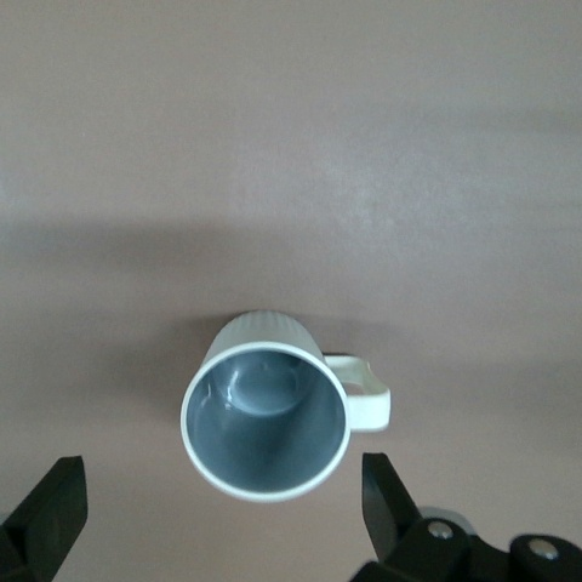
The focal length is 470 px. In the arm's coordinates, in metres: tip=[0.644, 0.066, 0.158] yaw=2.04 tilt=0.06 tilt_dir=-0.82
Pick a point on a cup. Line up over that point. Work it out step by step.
Cup: pixel (263, 417)
Going straight down, the gripper lands at: (249, 351)
Error right in the picture ~ 0.009 m
Error up in the picture ~ -0.046 m
Picture right, in the arm's axes = (cos(yaw), sin(yaw)) = (cos(2.04), sin(2.04)) = (-0.452, 0.892)
Picture up, in the arm's axes = (-sin(yaw), cos(yaw)) = (-0.892, -0.452)
Move = error right * picture right + error up * picture up = 0.009 * (-0.452, 0.892) + (-0.046) * (-0.892, -0.452) = (0.037, 0.029) m
Goal = tip + move = (0.644, 0.066) + (0.037, 0.029) = (0.681, 0.095) m
Length of the move = sqrt(0.037**2 + 0.029**2) = 0.047 m
Lined up already (within 0.02 m)? 0.047 >= 0.02, so no
